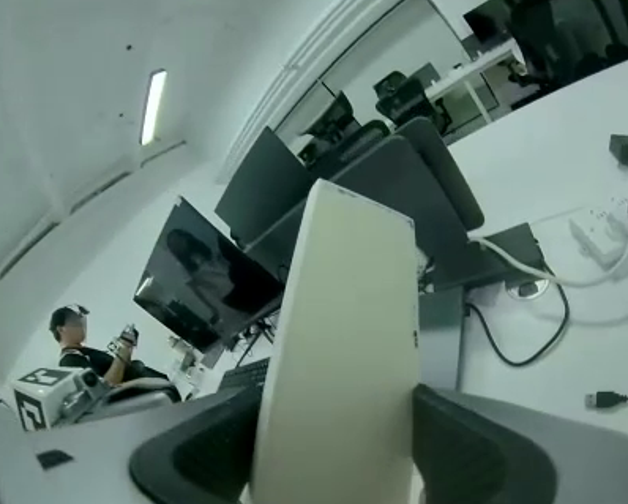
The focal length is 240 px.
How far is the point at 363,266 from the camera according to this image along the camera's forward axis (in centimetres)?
9.9

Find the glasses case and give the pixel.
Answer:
(341, 364)

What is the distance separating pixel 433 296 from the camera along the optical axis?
0.370 metres

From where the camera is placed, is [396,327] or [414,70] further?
[414,70]

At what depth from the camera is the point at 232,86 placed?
3.272m

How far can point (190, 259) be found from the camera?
0.609 meters

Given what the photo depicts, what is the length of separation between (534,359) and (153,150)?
5.563 metres

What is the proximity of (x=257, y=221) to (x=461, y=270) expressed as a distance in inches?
31.07

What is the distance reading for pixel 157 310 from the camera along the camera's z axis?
2.662 feet

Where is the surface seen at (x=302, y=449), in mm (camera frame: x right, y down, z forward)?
(-5, 68, 67)

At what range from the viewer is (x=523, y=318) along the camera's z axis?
24.4 cm

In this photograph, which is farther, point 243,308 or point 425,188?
point 243,308

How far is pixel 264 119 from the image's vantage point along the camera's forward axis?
11.421 ft

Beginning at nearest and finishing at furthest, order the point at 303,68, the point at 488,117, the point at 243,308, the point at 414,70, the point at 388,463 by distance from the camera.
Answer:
the point at 388,463
the point at 243,308
the point at 488,117
the point at 414,70
the point at 303,68

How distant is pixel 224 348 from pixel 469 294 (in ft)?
3.642

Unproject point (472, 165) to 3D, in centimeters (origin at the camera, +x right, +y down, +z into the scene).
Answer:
(46.8, -27.0, 60.9)

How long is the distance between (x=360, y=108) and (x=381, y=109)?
3.503 ft

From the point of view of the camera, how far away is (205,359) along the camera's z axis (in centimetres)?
121.8
